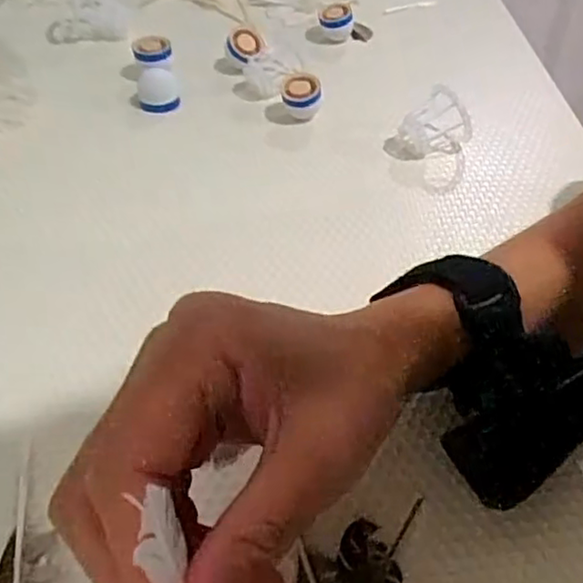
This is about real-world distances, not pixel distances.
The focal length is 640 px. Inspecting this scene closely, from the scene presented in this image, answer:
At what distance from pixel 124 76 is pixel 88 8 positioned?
0.366 ft

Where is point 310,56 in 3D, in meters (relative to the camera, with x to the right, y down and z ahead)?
(0.016, -0.183, 0.488)

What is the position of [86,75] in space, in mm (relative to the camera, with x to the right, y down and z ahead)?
(-145, -156, 468)

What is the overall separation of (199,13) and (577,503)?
1.580ft

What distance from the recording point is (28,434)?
0.910ft

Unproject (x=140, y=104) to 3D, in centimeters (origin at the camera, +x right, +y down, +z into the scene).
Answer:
(-10.0, -12.7, 43.8)

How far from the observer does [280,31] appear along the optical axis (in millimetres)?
512

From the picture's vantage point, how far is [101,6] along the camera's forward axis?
537 mm

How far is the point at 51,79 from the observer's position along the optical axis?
0.459m

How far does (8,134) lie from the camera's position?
425 mm

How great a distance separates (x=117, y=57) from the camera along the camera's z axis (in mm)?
487

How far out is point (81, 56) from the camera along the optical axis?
19.30 inches

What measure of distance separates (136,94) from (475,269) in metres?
0.303

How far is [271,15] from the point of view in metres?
0.525

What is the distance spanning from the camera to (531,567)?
0.229m
